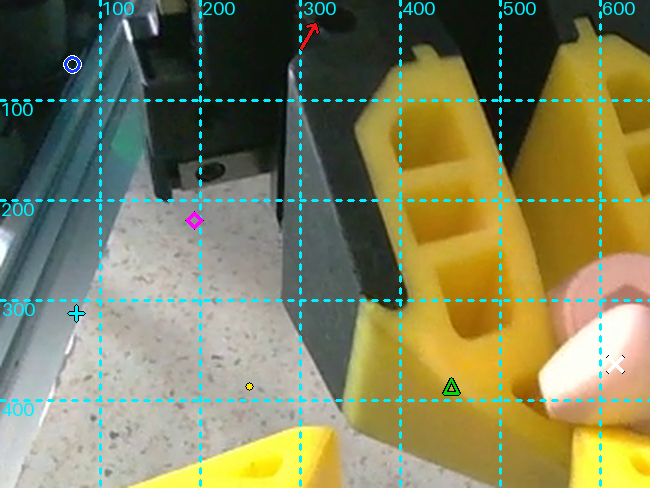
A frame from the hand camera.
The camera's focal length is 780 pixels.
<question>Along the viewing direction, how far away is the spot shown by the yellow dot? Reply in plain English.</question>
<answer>Looking through the camera, the spot shown by the yellow dot is about 39.6 cm away.</answer>
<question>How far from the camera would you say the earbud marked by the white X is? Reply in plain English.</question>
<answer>Seen from the camera, the earbud marked by the white X lies at a depth of 8.2 cm.</answer>
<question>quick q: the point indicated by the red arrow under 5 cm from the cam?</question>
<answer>no</answer>
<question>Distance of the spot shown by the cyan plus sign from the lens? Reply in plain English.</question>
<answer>The spot shown by the cyan plus sign lies at roughly 41.0 cm from the camera.</answer>
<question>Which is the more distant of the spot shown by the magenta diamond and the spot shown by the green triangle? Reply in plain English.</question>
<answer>Looking at the spot shown by the magenta diamond and the spot shown by the green triangle, the one further back is the spot shown by the magenta diamond.</answer>
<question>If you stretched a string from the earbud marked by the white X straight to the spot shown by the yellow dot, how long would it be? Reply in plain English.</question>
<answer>The direct distance between the earbud marked by the white X and the spot shown by the yellow dot works out to 32.6 cm.</answer>
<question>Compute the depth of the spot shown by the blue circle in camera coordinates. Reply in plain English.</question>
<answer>Seen from the camera, the spot shown by the blue circle lies at a depth of 48.7 cm.</answer>
